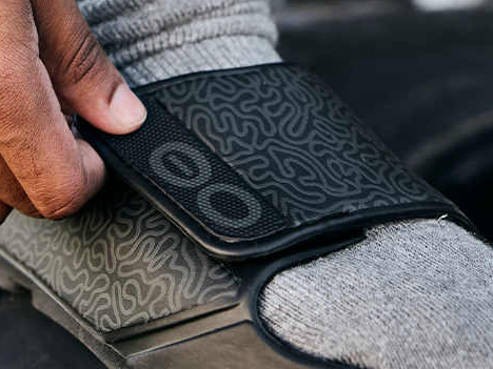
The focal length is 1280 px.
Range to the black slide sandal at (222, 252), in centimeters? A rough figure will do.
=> Depth: 42 centimeters.
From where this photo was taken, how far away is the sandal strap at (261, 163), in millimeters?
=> About 442 millimeters.
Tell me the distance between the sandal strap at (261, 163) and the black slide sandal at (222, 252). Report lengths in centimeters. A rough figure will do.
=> My estimate is 4 centimeters.
